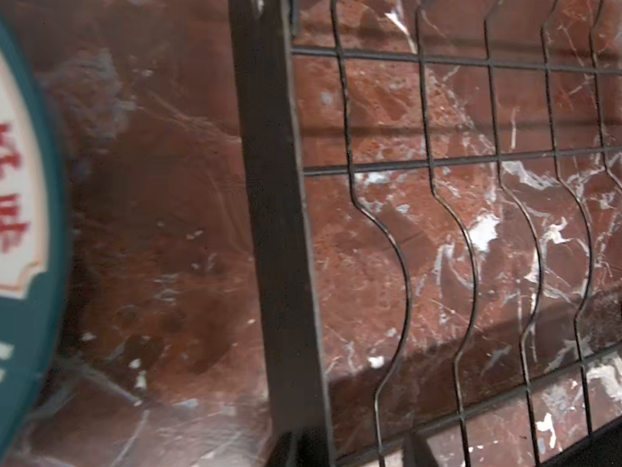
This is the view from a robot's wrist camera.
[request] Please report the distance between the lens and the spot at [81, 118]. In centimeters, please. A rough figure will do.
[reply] About 13 cm from the camera.
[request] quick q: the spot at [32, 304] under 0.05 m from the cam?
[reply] no
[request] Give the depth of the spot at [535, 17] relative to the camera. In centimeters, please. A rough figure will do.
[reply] Looks like 21 cm.
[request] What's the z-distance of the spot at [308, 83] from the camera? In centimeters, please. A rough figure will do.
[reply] Close to 16 cm.
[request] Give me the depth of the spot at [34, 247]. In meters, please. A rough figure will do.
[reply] Depth: 0.11 m.
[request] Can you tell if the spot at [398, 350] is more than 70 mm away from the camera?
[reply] yes
